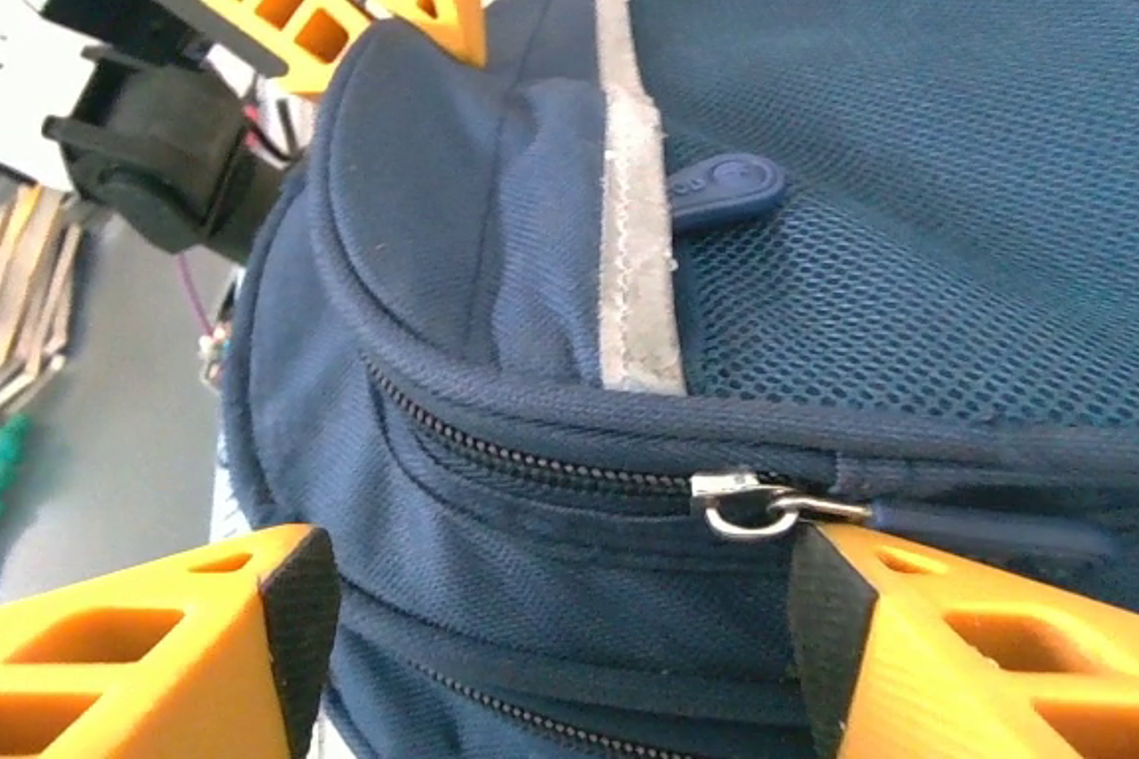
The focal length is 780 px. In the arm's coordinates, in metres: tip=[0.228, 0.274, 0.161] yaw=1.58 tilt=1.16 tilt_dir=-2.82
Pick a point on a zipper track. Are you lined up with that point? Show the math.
Zipper track: at (566, 730)
Where the gripper would land if it went straight down: (575, 576)
Offset right in the picture ~ -0.011 m
Offset up in the picture ~ -0.015 m
Picture right, in the arm's axes = (cos(yaw), sin(yaw)) = (cos(1.58), sin(1.58)) = (-0.009, 1.000)
Picture up, in the arm's axes = (-sin(yaw), cos(yaw)) = (-1.000, -0.009)
Move = offset right * picture right + offset up * picture up = -0.011 * (-0.009, 1.000) + (-0.015) * (-1.000, -0.009) = (0.015, -0.011) m
New position = tip + move = (0.228, 0.274) + (0.015, -0.011) = (0.243, 0.263) m
Length of the move = sqrt(0.015**2 + (-0.011)**2) = 0.019 m
Lined up (within 0.02 m)? 0.019 < 0.02, so yes
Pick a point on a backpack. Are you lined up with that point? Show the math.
Backpack: at (797, 220)
Where the gripper would land if it went straight down: (575, 576)
Offset right in the picture ~ 0.034 m
Offset up in the picture ~ 0.044 m
Picture right, in the arm's axes = (cos(yaw), sin(yaw)) = (cos(1.58), sin(1.58)) = (-0.009, 1.000)
Picture up, in the arm's axes = (-sin(yaw), cos(yaw)) = (-1.000, -0.009)
Move = offset right * picture right + offset up * picture up = 0.034 * (-0.009, 1.000) + 0.044 * (-1.000, -0.009) = (-0.044, 0.034) m
New position = tip + move = (0.228, 0.274) + (-0.044, 0.034) = (0.184, 0.308) m
Length of the move = sqrt((-0.044)**2 + 0.034**2) = 0.056 m
Lined up (within 0.02 m)? 0.056 >= 0.02, so no
